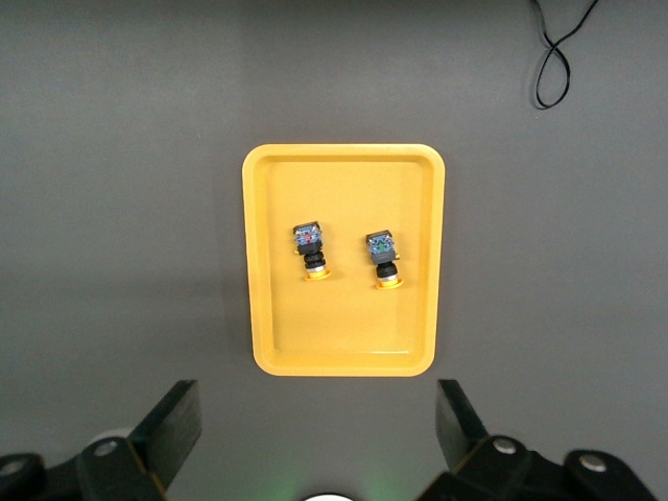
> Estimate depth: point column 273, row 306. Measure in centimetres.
The camera is 60.2 centimetres from point column 273, row 306.
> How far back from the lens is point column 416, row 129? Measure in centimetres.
Maybe 53.7 centimetres.
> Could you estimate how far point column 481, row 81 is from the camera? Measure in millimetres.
Roughly 520 millimetres.
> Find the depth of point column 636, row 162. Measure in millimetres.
538 millimetres from the camera.
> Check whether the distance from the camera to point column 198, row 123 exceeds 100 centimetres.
no
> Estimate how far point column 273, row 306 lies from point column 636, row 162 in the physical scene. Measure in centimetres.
Somewhere around 53.9 centimetres.
